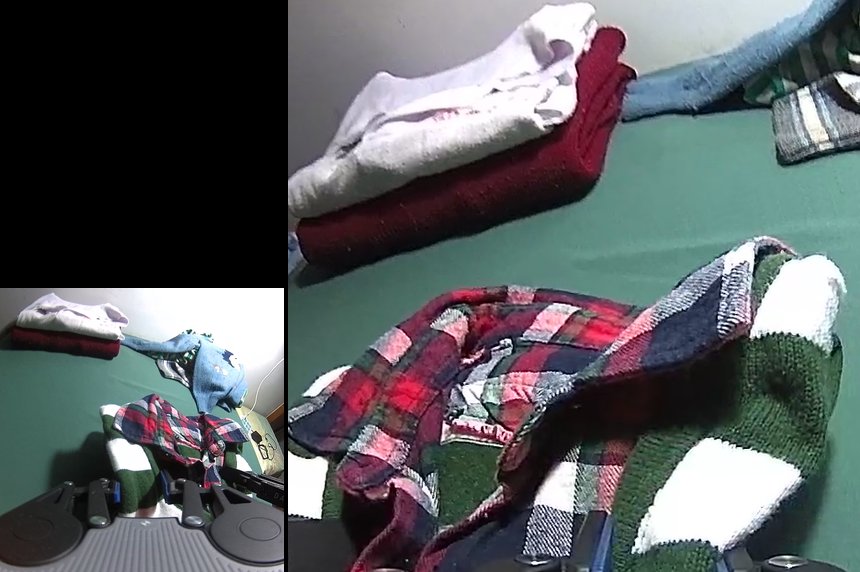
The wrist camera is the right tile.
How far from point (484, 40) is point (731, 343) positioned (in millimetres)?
582

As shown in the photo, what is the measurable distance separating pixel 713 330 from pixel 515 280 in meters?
0.32

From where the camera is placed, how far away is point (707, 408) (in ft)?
0.45

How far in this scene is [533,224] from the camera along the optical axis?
48.3cm

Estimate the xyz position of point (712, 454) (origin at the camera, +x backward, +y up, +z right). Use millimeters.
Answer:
(-131, -33, 27)

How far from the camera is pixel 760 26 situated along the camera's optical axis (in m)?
0.56

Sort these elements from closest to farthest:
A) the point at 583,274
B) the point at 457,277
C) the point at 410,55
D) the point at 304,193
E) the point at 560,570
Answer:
the point at 560,570
the point at 583,274
the point at 457,277
the point at 304,193
the point at 410,55

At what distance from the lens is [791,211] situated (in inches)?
14.34

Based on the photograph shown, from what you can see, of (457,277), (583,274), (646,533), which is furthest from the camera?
(457,277)

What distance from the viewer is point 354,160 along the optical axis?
50.8cm

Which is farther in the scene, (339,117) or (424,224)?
(339,117)

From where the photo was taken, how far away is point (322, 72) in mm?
713

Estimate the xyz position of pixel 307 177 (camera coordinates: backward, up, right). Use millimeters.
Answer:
(-539, 93, -222)

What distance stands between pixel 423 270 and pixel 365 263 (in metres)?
0.09

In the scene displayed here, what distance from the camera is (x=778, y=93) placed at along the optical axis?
1.471 ft

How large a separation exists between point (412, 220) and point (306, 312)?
132mm

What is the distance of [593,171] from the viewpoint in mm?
490

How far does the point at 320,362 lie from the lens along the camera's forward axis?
18.95 inches

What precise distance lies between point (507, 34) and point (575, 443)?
56.0cm

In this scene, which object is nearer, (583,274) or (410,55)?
(583,274)

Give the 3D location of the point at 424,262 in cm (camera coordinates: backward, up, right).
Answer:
(-51.7, 1.9, -11.4)

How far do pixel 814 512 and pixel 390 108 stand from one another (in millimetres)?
517
